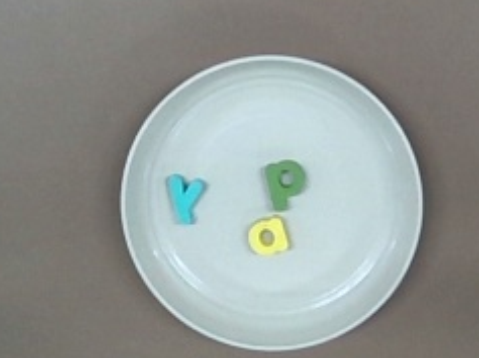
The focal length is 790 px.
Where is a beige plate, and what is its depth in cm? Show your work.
Position in the image: (330, 300)
Edge pixels: (120, 203), (423, 203)
Apparent size = 423 - 120 = 303 px
Actual size ≈ 19.9 cm
Distance from the camera = focal length · actual size / apparent size = 790 · 19.9 / 303 = 51.9 cm
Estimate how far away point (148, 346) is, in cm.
55.5
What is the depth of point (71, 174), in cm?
54.0
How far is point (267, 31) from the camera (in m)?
0.519
